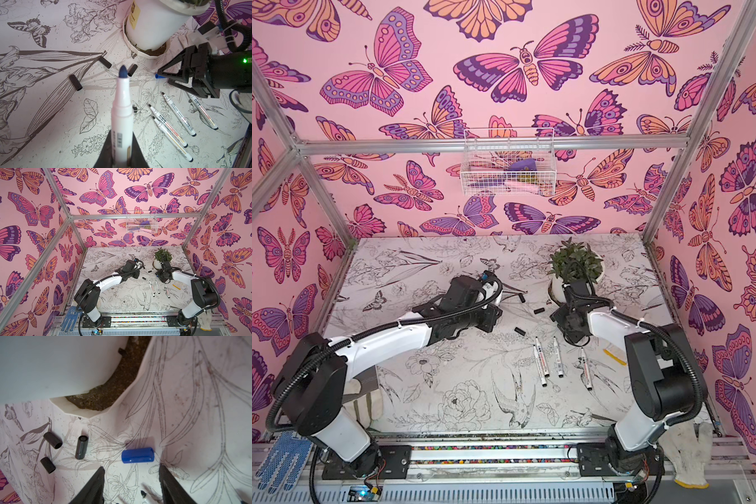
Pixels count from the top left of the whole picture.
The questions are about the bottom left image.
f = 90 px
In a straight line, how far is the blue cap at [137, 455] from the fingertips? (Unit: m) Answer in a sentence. From the fingertips, the distance to the blue cap at [137, 455] comes to 0.016 m.
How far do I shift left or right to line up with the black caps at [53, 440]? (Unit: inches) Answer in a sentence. With respect to the gripper tips, the lateral displacement of the black caps at [53, 440] is 5.4 in left.
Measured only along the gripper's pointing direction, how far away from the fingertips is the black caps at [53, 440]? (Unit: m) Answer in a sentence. Ignoring sideways offset, the black caps at [53, 440] is ahead of the fingertips along the approach axis by 0.071 m.
